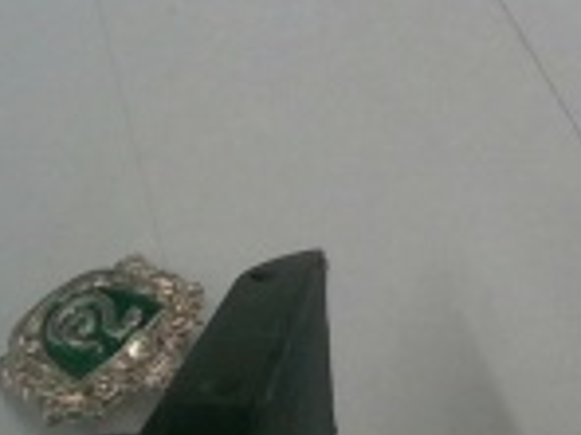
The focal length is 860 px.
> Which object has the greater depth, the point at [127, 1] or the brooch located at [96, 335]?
the point at [127, 1]
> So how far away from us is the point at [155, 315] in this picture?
around 15 centimeters
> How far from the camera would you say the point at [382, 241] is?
around 17 centimeters
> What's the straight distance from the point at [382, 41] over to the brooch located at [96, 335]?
around 10 centimeters
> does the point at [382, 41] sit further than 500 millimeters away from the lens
no
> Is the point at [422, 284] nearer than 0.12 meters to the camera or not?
no
